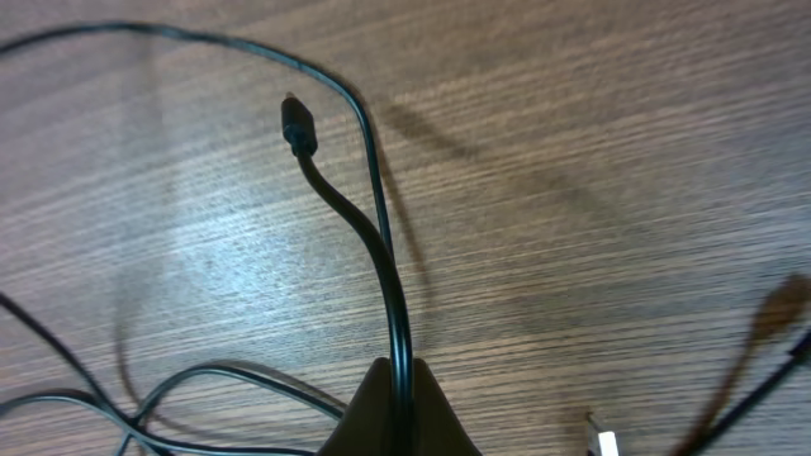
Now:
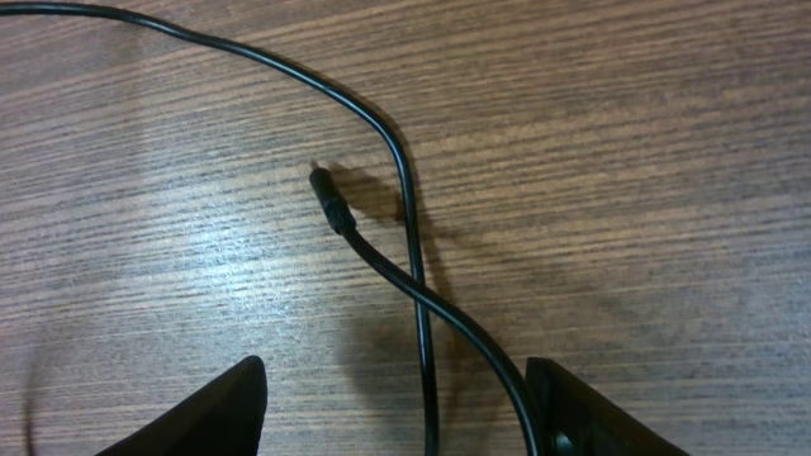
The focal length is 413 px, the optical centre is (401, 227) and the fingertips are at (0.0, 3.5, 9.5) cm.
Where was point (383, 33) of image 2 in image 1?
[339, 20]
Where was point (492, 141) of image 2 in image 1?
[428, 95]
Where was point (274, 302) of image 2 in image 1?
[277, 236]
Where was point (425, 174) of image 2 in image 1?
[381, 125]
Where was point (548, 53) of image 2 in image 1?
[464, 25]
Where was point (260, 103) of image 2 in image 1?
[251, 84]
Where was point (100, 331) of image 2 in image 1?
[146, 275]
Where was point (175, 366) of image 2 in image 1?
[206, 295]
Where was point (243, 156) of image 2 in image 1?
[242, 127]
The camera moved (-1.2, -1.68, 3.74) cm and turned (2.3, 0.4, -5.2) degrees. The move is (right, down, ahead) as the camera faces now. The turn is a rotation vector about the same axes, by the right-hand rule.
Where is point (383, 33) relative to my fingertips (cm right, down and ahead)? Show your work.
Same point in image 1: (339, 20)
Lens distortion: small
With the camera's turn undone = (339, 20) rotated by (-2.3, -0.4, 5.2) degrees = (355, 35)
Disparity in x = 355 - 383 = -28 px
Pixels from centre = 355 - 401 = -46 px
Depth = (focal length × move right - pixels from centre × move ahead) / disparity = (413 × (-1.2) - (-46) × 3.74) / (-28) = (-495.6 - (-172.04)) / (-28) = -323.56 / (-28) = 11.6 cm
Right of the camera = (x - centre x) × depth / focal length = (383 - 401) × 11.6 / 413 = -0.5 cm
Down from the camera = (y - centre y) × depth / focal length = (33 - 227) × 11.6 / 413 = -5.4 cm
From the fingertips = (right, down, depth) - fingertips = (-0.5, -5.4, 11.6) - (0.0, 3.5, 9.5) = (-0.5, -8.9, 2.1) cm
Would the fingertips close on that exact spot? no
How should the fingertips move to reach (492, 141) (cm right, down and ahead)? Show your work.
Same point in image 1: (428, 95)
Lens distortion: small
With the camera's turn undone = (428, 95) rotated by (-2.3, -0.4, 5.2) degrees = (436, 116)
Disparity in x = 436 - 492 = -56 px
Pixels from centre = 436 - 401 = 35 px
Depth = (focal length × move right - pixels from centre × move ahead) / disparity = (413 × (-1.2) - 35 × 3.74) / (-56) = (-495.6 - 130.9) / (-56) = -626.5 / (-56) = 11.2 cm
Right of the camera = (x - centre x) × depth / focal length = (492 - 401) × 11.2 / 413 = 2.5 cm
Down from the camera = (y - centre y) × depth / focal length = (141 - 227) × 11.2 / 413 = -2.3 cm
From the fingertips = (right, down, depth) - fingertips = (2.5, -2.3, 11.2) - (0.0, 3.5, 9.5) = (2.5, -5.8, 1.7) cm
Would the fingertips close on that exact spot? no
